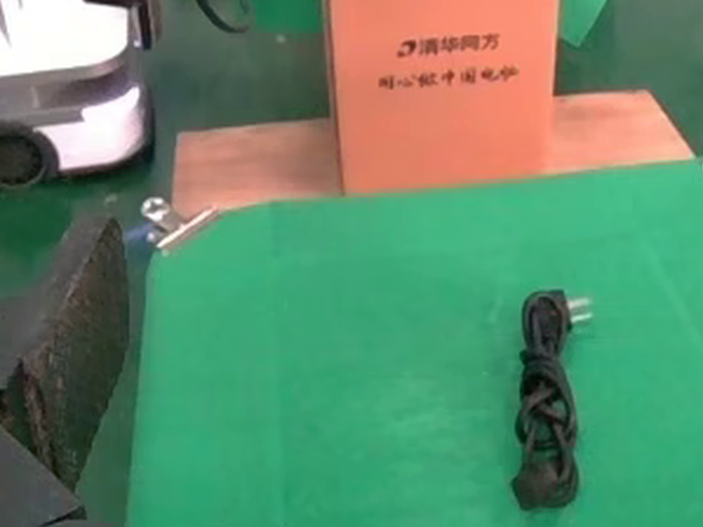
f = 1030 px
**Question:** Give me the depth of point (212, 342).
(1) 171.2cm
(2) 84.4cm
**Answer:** (2)

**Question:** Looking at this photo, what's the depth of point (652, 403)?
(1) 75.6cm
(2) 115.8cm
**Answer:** (1)

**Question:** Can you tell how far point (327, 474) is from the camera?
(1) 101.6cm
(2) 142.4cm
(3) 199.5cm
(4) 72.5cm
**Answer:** (4)

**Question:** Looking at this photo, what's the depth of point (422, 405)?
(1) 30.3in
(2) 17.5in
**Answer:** (1)

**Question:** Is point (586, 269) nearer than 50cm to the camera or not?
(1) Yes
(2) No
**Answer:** (2)

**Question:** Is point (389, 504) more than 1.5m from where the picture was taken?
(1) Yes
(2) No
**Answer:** (2)

